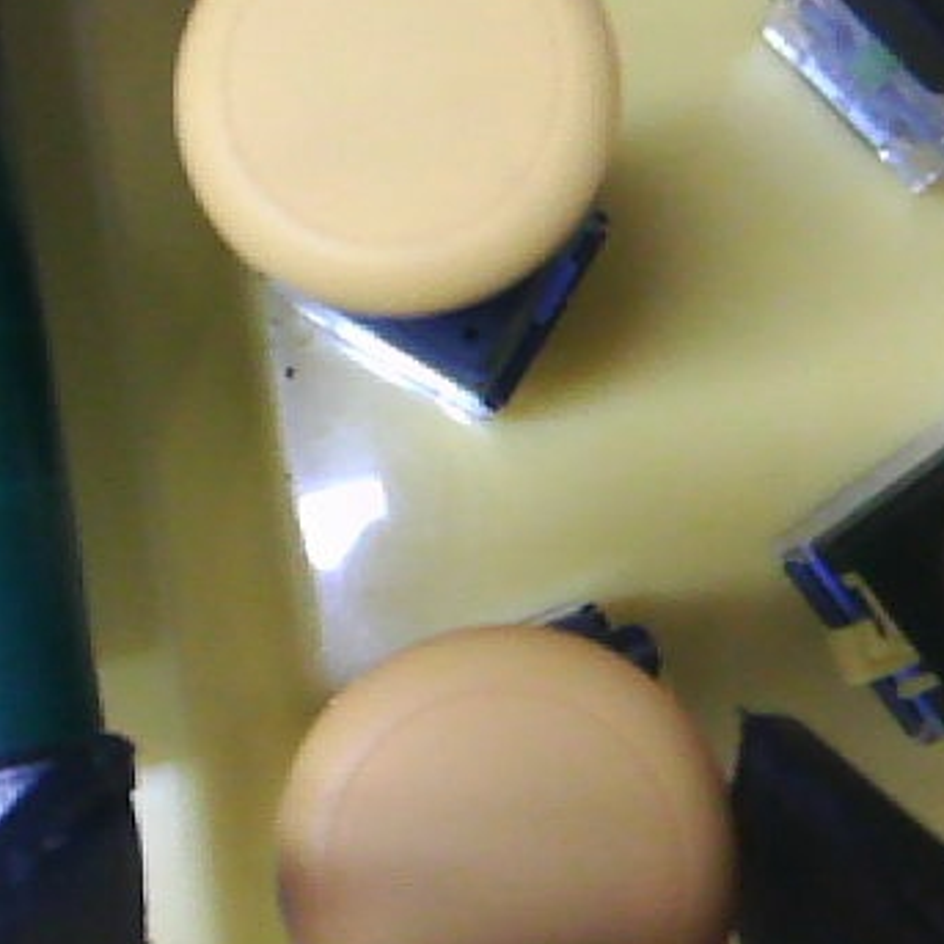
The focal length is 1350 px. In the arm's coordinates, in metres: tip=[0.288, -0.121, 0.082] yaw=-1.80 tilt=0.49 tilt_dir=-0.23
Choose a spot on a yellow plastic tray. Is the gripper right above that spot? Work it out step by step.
Yellow plastic tray: at (780, 315)
Spot straight below the gripper: (461, 833)
Gap right in the picture ≈ 0.047 m
Gap up in the picture ≈ 0.060 m
Picture right, in the arm's axes = (cos(yaw), sin(yaw)) = (cos(-1.80), sin(-1.80)) = (-0.227, -0.974)
Picture up, in the arm's axes = (-sin(yaw), cos(yaw)) = (0.974, -0.227)
Move = gap right * picture right + gap up * picture up = 0.047 * (-0.227, -0.974) + 0.060 * (0.974, -0.227) = (0.048, -0.059) m
Goal = tip + move = (0.288, -0.121) + (0.048, -0.059) = (0.336, -0.180) m
Distance to move = sqrt(0.048^2 + (-0.059)^2) = 0.076 m
Lined up (within 0.02 m)? 0.076 >= 0.02, so no
